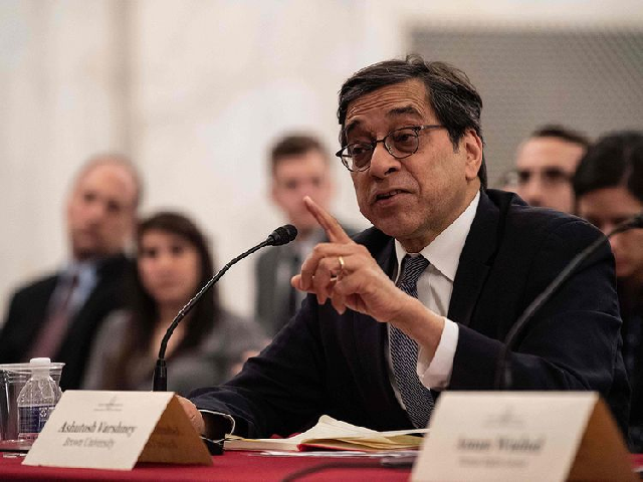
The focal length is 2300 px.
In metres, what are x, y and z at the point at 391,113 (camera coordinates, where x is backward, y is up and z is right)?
(-4.73, 0.26, 0.14)

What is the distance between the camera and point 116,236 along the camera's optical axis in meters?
10.5

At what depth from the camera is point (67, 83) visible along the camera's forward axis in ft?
42.3

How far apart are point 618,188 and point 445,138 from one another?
1.94 metres

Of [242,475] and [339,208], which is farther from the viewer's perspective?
[339,208]

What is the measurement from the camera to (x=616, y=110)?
41.2 ft

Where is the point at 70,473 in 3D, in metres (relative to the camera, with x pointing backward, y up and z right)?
(-3.33, -0.34, -0.36)

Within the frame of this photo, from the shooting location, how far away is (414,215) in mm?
4687

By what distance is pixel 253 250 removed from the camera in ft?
14.3

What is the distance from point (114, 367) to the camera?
8781mm

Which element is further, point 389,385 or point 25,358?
point 25,358

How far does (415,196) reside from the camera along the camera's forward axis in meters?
4.70

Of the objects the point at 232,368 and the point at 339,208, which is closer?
the point at 232,368

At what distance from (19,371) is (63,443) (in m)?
0.65

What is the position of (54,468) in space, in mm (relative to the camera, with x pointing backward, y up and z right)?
(-3484, -345, -405)

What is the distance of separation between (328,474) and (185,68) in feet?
31.2

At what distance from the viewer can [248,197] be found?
1255cm

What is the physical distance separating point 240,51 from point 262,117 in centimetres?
38

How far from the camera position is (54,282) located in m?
10.4

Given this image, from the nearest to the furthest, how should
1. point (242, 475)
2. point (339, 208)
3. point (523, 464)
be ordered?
point (523, 464)
point (242, 475)
point (339, 208)

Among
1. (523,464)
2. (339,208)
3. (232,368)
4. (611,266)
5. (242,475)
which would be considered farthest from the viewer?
(339,208)

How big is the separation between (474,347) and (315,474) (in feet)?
2.36

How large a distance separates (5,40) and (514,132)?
288cm
